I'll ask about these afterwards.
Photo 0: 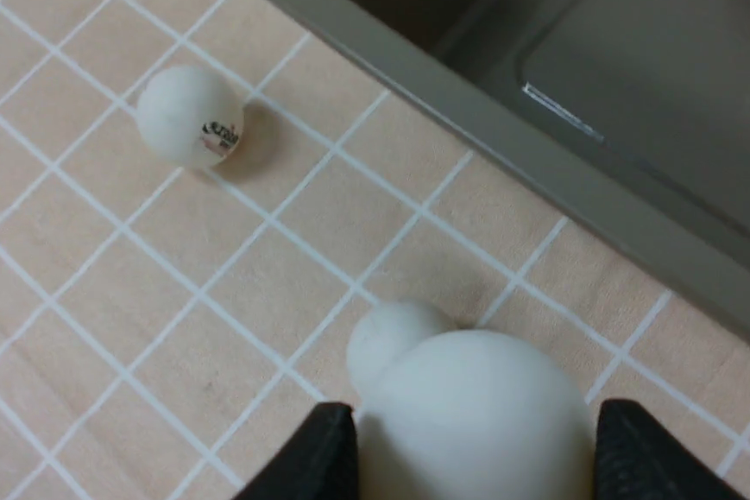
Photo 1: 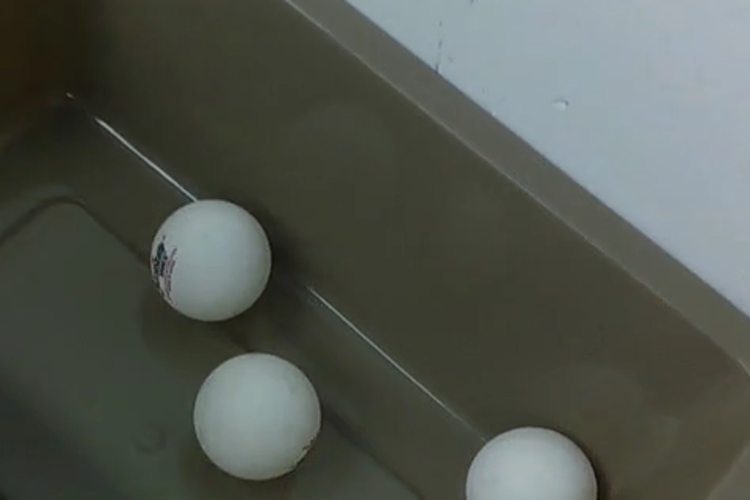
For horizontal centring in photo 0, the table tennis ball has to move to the right.
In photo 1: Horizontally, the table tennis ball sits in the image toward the left.
